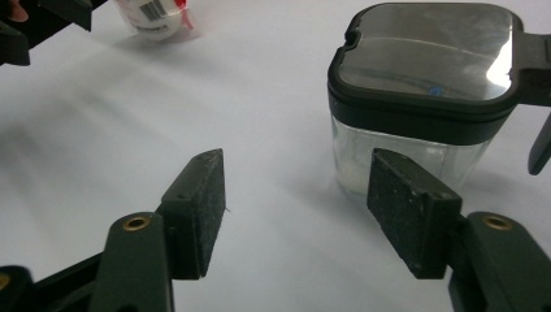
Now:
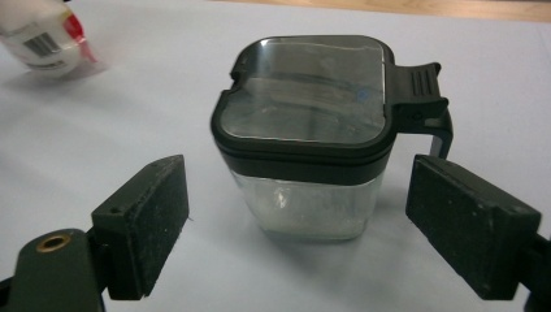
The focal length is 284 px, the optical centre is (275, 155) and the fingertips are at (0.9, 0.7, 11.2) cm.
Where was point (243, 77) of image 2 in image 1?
[359, 37]
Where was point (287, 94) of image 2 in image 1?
[404, 54]
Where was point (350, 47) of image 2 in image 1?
[473, 14]
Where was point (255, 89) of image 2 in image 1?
[371, 48]
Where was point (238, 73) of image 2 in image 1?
[354, 33]
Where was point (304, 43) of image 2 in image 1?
[423, 9]
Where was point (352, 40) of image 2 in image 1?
[477, 8]
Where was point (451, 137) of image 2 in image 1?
out of view
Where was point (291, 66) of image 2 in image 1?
[409, 30]
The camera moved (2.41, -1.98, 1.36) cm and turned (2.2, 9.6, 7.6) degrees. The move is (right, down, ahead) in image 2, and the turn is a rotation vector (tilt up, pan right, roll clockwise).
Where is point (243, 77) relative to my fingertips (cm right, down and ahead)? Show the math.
Match in image 1: (359, 37)
Lens distortion: small
Corrected for the turn = (359, 37) rotated by (-2.2, -9.6, -7.6) degrees = (294, 46)
Parallax in x = 294 - 243 = 51 px
Pixels from centre = 294 - 275 = 19 px
Depth = (focal length · move right - pixels from centre · move ahead) / parallax = (284 · 2.41 - 19 · 1.36) / 51 = (684.44 - 25.84) / 51 = 658.6 / 51 = 12.9 cm
Right of the camera = (x - centre x) · depth / focal length = (243 - 275) · 12.9 / 284 = -1.5 cm
Down from the camera = (y - centre y) · depth / focal length = (77 - 155) · 12.9 / 284 = -3.5 cm
Offset = (right, down, depth) - fingertips = (-1.5, -3.5, 12.9) - (0.9, 0.7, 11.2) = (-2.4, -4.2, 1.7) cm
If I closed now, would that point be between the fingertips? no
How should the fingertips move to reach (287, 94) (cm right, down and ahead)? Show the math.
Match in image 1: (404, 54)
Lens distortion: small
Corrected for the turn = (404, 54) rotated by (-2.2, -9.6, -7.6) degrees = (337, 59)
Parallax in x = 337 - 287 = 50 px
Pixels from centre = 337 - 275 = 62 px
Depth = (focal length · move right - pixels from centre · move ahead) / parallax = (284 · 2.41 - 62 · 1.36) / 50 = (684.44 - 84.32) / 50 = 600.12 / 50 = 12.0 cm
Right of the camera = (x - centre x) · depth / focal length = (287 - 275) · 12.0 / 284 = 0.5 cm
Down from the camera = (y - centre y) · depth / focal length = (94 - 155) · 12.0 / 284 = -2.6 cm
Offset = (right, down, depth) - fingertips = (0.5, -2.6, 12.0) - (0.9, 0.7, 11.2) = (-0.4, -3.3, 0.8) cm
If I closed now, would that point be between the fingertips? no
